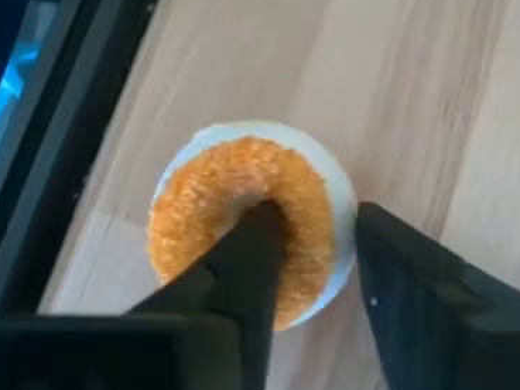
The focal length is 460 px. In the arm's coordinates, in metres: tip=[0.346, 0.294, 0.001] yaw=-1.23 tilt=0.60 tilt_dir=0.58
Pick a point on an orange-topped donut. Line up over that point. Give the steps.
Orange-topped donut: pixel (197, 201)
Spot straight below the gripper: (322, 233)
Gap right in the image ~ -0.026 m
Gap up in the image ~ 0.006 m
Image right, in the arm's axes = (cos(yaw), sin(yaw)) = (cos(-1.23), sin(-1.23)) = (0.334, -0.942)
Image up, in the arm's axes = (-sin(yaw), cos(yaw)) = (0.942, 0.334)
Move = gap right * image right + gap up * image up = -0.026 * (0.334, -0.942) + 0.006 * (0.942, 0.334) = (-0.003, 0.026) m
Goal = tip + move = (0.346, 0.294) + (-0.003, 0.026) = (0.343, 0.320) m
Distance to move = sqrt((-0.003)**2 + 0.026**2) = 0.026 m
Lined up before moving (within 0.02 m)? 0.026 >= 0.02, so no
